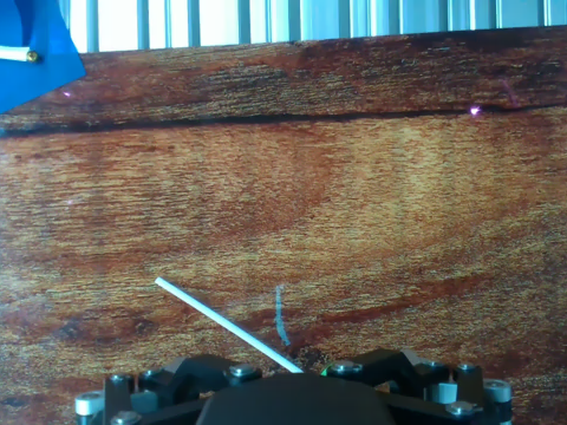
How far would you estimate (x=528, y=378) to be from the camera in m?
0.418

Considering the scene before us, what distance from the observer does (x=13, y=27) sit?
42.4 centimetres

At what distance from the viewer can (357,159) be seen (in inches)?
16.55

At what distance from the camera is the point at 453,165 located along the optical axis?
0.419 m

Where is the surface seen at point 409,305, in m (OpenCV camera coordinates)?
(0.100, 0.073, 0.420)

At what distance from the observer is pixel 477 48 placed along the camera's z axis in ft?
1.371

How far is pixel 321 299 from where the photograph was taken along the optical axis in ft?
1.384

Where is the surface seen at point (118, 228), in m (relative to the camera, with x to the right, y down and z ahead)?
(-0.129, 0.012, 0.425)

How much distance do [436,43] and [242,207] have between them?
0.660 feet

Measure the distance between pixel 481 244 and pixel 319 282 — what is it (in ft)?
0.433

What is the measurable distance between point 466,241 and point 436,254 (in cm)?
2.6

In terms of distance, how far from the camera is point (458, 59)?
1.373 ft

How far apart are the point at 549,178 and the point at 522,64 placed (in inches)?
3.68

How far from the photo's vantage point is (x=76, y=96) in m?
0.424

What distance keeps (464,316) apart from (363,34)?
0.238 m

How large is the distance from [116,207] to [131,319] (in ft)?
0.291

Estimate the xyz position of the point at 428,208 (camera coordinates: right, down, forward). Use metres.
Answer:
(0.115, -0.003, 0.419)

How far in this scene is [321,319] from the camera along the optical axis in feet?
1.385
